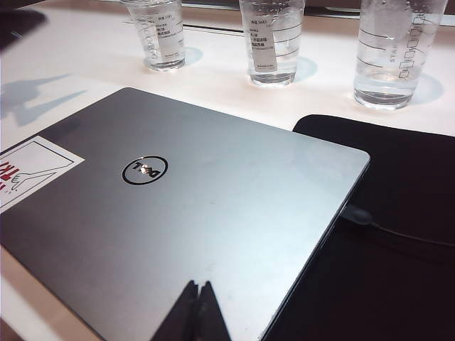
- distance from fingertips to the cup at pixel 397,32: 32.8 centimeters.
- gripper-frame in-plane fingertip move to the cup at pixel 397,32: 16.5 centimeters right; 3.0 centimeters up.
